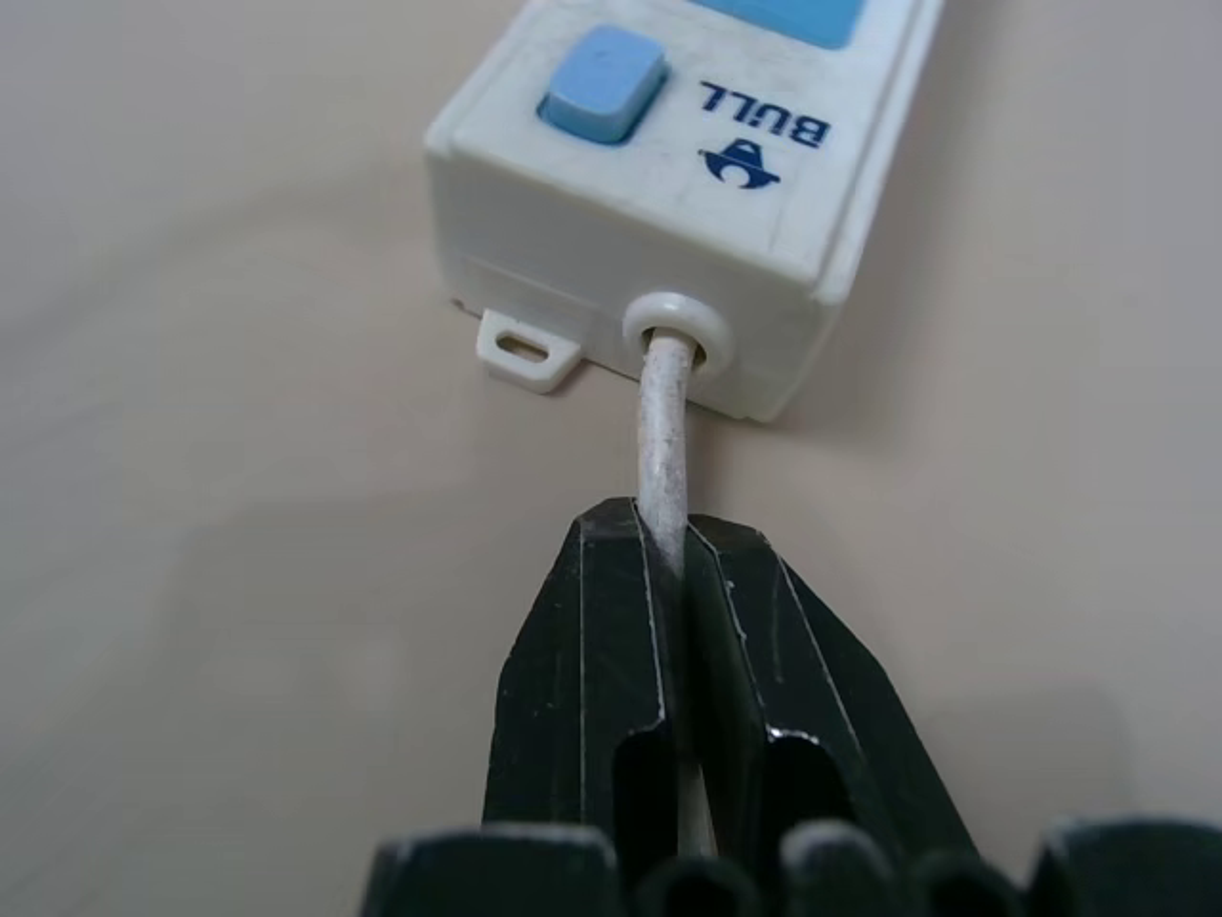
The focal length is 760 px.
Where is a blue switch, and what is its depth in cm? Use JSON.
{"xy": [598, 83], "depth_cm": 10.7}
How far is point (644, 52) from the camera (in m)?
0.112
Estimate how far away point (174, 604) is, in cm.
10.7
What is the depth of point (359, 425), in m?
0.121
